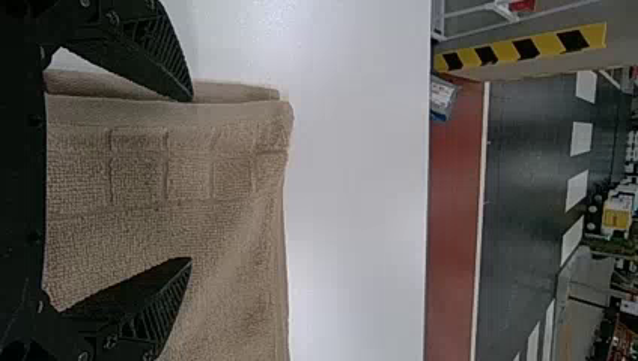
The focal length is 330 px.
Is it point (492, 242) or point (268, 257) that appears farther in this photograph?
point (492, 242)

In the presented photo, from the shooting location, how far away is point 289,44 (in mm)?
266

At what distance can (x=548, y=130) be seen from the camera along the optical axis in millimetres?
4207

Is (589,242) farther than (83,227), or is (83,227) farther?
(589,242)

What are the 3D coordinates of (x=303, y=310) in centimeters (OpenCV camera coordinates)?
(-1.5, 12.7, 31.3)

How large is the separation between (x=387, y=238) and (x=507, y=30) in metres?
1.74

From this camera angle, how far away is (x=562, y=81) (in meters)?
4.50

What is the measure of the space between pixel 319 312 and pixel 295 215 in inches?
4.30

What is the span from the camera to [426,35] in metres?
0.40

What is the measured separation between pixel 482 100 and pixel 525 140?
132.1 cm

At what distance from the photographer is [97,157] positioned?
0.584ft

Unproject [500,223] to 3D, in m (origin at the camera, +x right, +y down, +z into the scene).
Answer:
(1.801, 0.440, 3.221)

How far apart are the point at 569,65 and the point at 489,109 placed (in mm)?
935

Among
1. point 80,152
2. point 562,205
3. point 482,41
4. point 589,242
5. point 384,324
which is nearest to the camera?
point 80,152

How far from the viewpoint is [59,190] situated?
16.8cm

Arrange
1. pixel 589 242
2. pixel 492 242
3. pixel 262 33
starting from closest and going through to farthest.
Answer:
pixel 262 33 < pixel 492 242 < pixel 589 242

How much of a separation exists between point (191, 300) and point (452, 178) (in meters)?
2.47

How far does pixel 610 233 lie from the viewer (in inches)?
264.01

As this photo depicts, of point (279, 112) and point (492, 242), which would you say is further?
point (492, 242)

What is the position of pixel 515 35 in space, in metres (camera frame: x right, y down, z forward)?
(0.991, -0.727, 1.630)

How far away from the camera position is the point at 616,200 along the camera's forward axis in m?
6.83

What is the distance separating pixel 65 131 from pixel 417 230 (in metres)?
0.38

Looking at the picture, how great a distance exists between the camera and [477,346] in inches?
122.74
